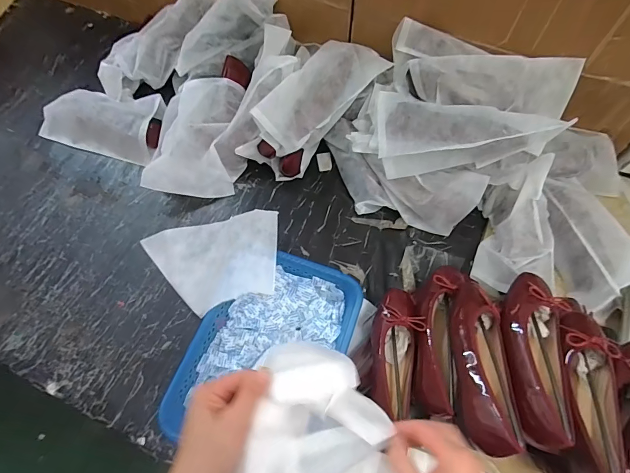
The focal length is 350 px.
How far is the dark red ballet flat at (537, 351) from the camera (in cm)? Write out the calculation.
Endpoints: (534, 274), (539, 448)
Actual size ≈ 24.4 cm
Apparent size = √((539 − 534)² + (448 − 274)²) = 174 px
Depth = focal length × actual size / apparent size = 350 × 24.4 / 174 = 49.1 cm
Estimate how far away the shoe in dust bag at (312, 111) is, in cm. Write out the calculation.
Endpoints: (356, 43), (260, 162)
Actual size ≈ 31.9 cm
Apparent size = √((356 − 260)² + (162 − 43)²) = 153 px
Depth = focal length × actual size / apparent size = 350 × 31.9 / 153 = 73.0 cm
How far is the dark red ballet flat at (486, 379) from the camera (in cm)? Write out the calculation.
Endpoints: (463, 281), (495, 457)
Actual size ≈ 25.0 cm
Apparent size = √((495 − 463)² + (457 − 281)²) = 179 px
Depth = focal length × actual size / apparent size = 350 × 25.0 / 179 = 48.9 cm
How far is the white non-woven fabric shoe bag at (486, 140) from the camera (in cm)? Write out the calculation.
Endpoints: (377, 123), (574, 123)
Actual size ≈ 36.2 cm
Apparent size = 574 − 377 = 197 px
Depth = focal length × actual size / apparent size = 350 × 36.2 / 197 = 64.3 cm
